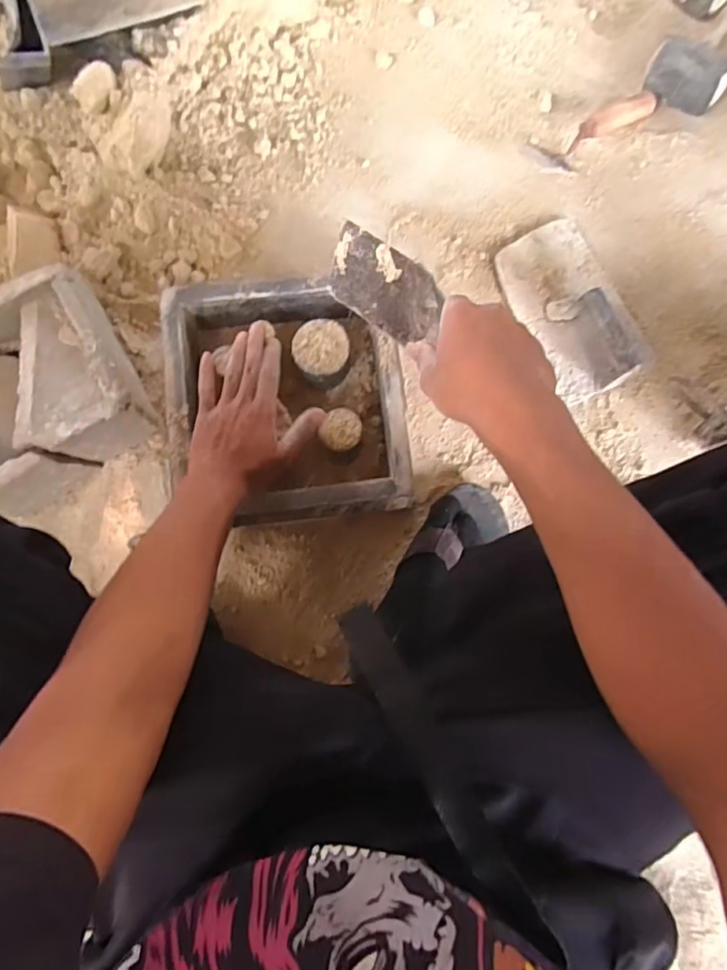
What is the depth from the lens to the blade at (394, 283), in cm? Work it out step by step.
Edge pixels: (333, 255), (439, 324)
Real size parallel to the image plane ≈ 11.1 cm
Size in the image = √((439 - 333)² + (324 - 255)²) = 126 px
Focal length ≈ 540 px
Distance from the camera = focal length × real size / size in the image = 540 × 11.1 / 126 = 47.6 cm
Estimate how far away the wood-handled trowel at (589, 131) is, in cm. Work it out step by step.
Edge pixels: (531, 161), (658, 102)
Real size parallel to the image plane ≈ 18.8 cm
Size in the image = √((658 - 531)² + (161 - 102)²) = 140 px
Distance from the camera = focal length × real size / size in the image = 540 × 18.8 / 140 = 72.5 cm
